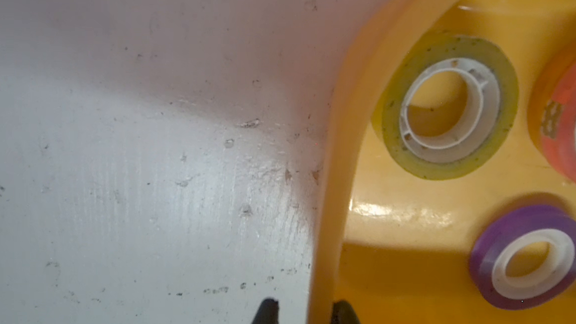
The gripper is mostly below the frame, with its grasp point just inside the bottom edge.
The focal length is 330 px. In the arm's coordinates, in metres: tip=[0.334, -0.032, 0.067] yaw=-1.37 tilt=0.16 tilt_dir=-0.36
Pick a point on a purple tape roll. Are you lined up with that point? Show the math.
Purple tape roll: at (535, 224)
Where the gripper would land: (301, 321)
Gap right in the image ≈ 0.112 m
Gap up in the image ≈ -0.008 m (measured parallel to the ground, though from here the point appears above the landing spot)
Image right, in the arm's axes = (cos(yaw), sin(yaw)) = (cos(-1.37), sin(-1.37)) = (0.199, -0.980)
Image up, in the arm's axes = (-sin(yaw), cos(yaw)) = (0.980, 0.199)
Move = gap right · image right + gap up · image up = 0.112 · (0.199, -0.980) + (-0.008) · (0.980, 0.199) = (0.014, -0.111) m
Target = tip + move = (0.334, -0.032) + (0.014, -0.111) = (0.348, -0.143) m
Length of the move = √(0.014² + (-0.111)²) = 0.112 m
Lined up (within 0.02 m)? 0.112 ≥ 0.02, so no
